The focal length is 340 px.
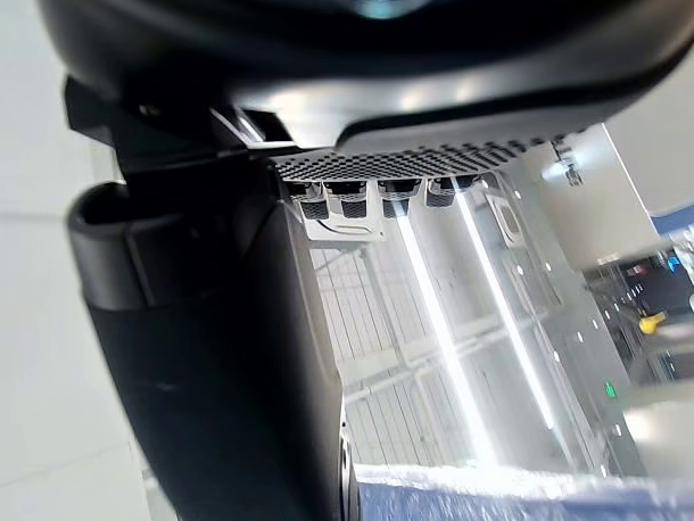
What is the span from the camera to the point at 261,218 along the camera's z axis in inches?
2.25

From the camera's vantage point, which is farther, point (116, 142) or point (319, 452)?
point (319, 452)

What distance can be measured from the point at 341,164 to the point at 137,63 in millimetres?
47

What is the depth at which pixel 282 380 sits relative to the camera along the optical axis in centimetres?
5.7

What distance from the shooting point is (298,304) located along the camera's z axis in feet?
0.215

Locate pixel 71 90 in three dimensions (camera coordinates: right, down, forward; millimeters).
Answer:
(-42, -26, 53)

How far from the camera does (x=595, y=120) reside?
0.196 feet

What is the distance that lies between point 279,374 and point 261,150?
0.137ft

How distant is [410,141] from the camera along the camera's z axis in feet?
0.232

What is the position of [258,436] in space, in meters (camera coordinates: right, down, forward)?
(-0.014, 0.029, 0.056)

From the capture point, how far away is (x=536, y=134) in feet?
0.216

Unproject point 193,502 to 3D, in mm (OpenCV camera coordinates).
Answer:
(-27, 43, 60)

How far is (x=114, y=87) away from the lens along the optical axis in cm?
4.8

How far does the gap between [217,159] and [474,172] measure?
72mm

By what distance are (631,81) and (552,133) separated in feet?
0.052

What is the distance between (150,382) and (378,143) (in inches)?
2.30

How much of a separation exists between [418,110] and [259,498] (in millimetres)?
74

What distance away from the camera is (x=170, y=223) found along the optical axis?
0.045 meters

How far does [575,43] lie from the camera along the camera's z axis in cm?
4.3
